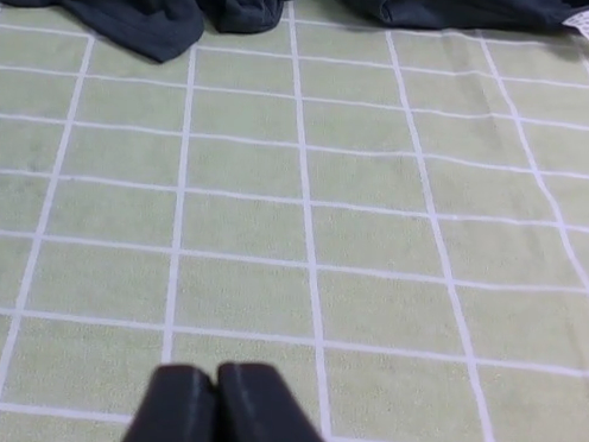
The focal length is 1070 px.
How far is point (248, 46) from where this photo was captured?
50.2 centimetres

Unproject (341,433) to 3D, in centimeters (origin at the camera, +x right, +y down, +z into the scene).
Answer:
(1.3, 6.0, 31.3)

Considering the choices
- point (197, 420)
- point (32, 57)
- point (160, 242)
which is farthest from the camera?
point (32, 57)

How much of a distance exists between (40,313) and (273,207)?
10.3 centimetres

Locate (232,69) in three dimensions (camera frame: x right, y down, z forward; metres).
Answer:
(-0.028, -0.068, 0.482)

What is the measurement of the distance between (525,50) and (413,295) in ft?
0.700

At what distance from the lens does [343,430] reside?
314mm

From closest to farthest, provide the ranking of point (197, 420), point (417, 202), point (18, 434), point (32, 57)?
point (197, 420)
point (18, 434)
point (417, 202)
point (32, 57)

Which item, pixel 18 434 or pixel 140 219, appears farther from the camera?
pixel 140 219

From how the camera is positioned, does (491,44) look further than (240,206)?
Yes

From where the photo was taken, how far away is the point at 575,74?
0.521 metres

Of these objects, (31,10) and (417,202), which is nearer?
(417,202)

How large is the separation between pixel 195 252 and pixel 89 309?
4.7cm

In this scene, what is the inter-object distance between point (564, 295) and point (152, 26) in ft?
0.734

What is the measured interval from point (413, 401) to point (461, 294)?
0.190 ft

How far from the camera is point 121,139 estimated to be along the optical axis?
421 millimetres

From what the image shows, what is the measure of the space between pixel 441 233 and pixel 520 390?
3.08 inches

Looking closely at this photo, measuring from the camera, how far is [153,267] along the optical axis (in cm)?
36.0

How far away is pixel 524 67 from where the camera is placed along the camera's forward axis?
522 mm

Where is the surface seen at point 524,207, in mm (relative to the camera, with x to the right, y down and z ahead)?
(87, -6, 422)

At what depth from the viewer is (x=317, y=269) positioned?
373mm

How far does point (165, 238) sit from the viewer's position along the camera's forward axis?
37.4cm

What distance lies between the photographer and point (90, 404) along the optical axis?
0.307m
